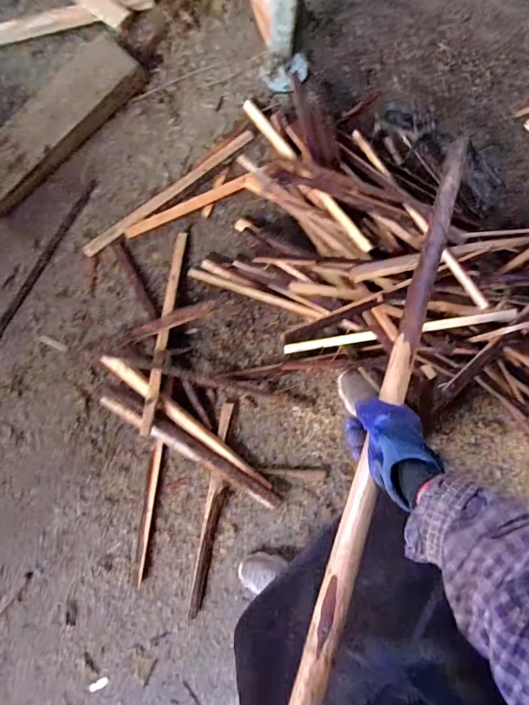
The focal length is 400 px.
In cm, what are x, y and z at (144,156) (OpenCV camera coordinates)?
(-31.0, -50.8, 104.7)

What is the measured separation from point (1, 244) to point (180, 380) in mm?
584

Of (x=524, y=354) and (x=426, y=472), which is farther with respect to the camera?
(x=524, y=354)

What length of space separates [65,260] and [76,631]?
90.6 centimetres

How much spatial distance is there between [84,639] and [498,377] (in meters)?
1.147

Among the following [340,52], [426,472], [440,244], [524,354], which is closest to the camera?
[426,472]

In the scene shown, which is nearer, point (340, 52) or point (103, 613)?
point (103, 613)

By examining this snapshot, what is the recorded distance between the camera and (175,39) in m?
1.065

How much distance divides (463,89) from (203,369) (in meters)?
0.978

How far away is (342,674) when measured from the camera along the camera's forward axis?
1.385 ft

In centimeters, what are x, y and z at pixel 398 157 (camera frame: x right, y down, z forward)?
(34.1, -49.6, 102.9)

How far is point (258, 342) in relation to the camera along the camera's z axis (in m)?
0.995

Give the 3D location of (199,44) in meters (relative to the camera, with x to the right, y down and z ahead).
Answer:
(-0.173, -0.818, 1.076)

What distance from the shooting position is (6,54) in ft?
3.711

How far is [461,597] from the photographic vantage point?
1.017ft

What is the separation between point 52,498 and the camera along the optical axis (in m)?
0.957

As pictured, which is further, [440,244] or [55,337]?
[55,337]

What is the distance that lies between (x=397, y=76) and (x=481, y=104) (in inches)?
8.98

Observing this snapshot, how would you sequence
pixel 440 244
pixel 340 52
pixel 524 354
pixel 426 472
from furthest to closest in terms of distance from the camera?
pixel 340 52 > pixel 524 354 > pixel 440 244 > pixel 426 472

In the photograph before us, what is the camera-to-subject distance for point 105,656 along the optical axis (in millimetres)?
953

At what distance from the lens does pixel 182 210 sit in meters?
1.029

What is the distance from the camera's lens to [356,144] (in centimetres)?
94.2

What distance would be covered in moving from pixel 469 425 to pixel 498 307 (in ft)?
0.954
